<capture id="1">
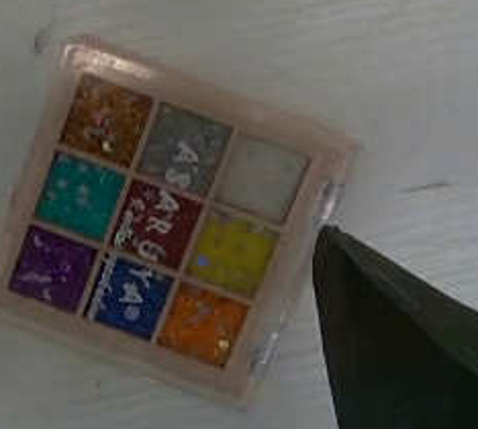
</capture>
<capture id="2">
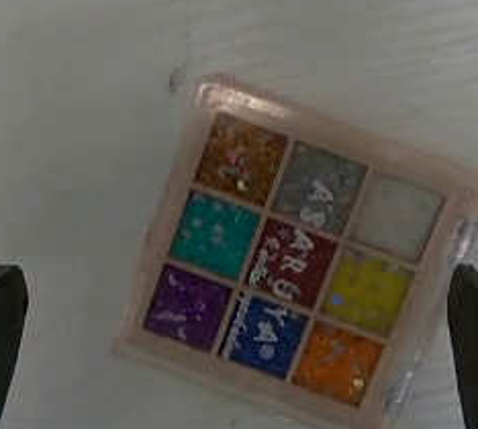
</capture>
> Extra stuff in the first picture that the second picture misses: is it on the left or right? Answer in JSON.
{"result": "right"}
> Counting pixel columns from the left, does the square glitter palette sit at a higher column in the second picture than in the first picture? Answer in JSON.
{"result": "yes"}
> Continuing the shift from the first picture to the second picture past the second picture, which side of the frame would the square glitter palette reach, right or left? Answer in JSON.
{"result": "right"}
